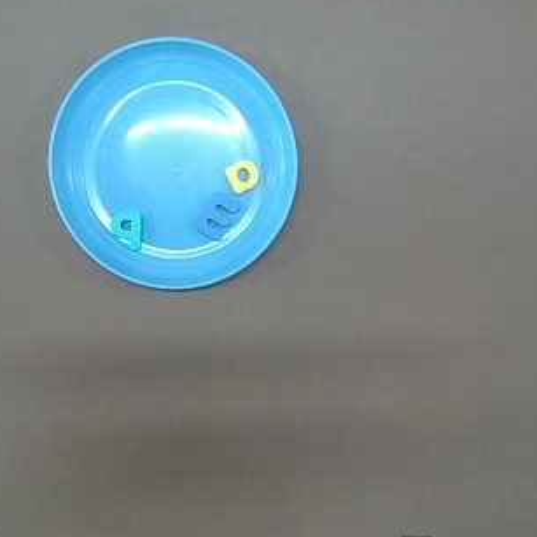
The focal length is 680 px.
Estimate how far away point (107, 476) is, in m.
0.598
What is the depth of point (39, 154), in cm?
55.6
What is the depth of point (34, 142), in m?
0.555
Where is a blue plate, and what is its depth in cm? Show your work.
Location: (172, 144)
Edges: (173, 39), (173, 289)
Apparent size = 289 - 39 = 250 px
True size ≈ 19.7 cm
Distance from the camera = focal length × true size / apparent size = 680 × 19.7 / 250 = 53.6 cm
